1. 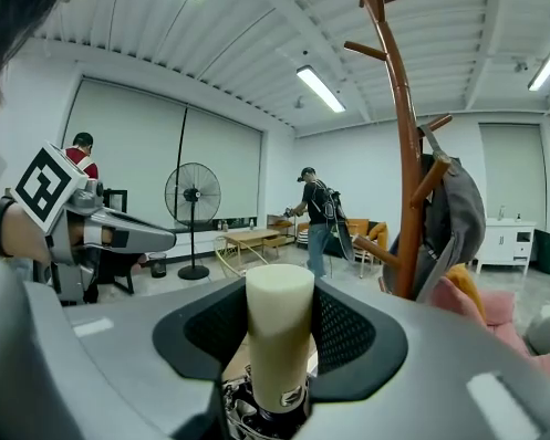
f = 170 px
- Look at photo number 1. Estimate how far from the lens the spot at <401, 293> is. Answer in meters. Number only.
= 0.23
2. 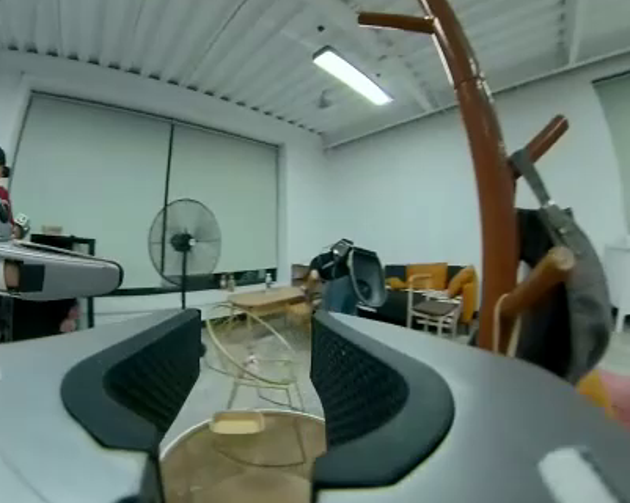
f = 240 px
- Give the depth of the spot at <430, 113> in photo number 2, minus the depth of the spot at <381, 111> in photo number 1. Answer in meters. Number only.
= 0.50
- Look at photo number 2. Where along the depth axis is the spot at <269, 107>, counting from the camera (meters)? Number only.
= 2.77
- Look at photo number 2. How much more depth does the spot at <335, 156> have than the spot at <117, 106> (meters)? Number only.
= 2.28
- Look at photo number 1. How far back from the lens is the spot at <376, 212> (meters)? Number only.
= 2.83
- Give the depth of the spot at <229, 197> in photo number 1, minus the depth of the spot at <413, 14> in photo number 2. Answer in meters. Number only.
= 1.71
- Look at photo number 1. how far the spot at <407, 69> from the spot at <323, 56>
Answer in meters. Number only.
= 1.23
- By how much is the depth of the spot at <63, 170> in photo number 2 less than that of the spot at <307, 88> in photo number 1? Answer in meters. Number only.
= 0.76
